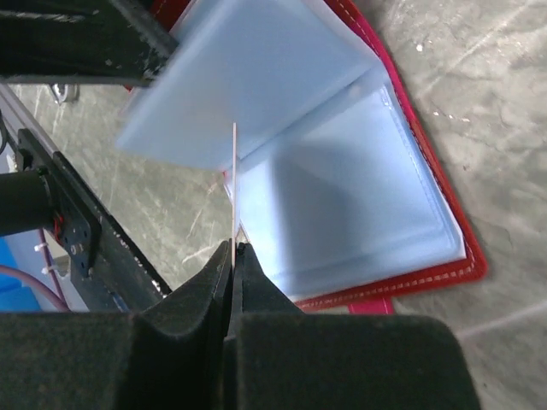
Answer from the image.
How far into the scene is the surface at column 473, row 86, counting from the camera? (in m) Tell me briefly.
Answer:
Roughly 0.122 m.
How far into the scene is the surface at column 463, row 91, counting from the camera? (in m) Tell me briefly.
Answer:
Roughly 0.124 m.
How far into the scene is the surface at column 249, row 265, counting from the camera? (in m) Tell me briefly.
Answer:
Roughly 0.113 m.
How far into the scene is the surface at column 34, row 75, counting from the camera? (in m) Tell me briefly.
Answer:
Roughly 0.127 m.
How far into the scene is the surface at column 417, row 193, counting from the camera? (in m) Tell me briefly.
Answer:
Roughly 0.136 m.
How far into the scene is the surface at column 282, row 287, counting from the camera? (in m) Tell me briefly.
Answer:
Roughly 0.183 m.
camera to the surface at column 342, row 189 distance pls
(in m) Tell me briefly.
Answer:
Roughly 0.154 m from the viewpoint.
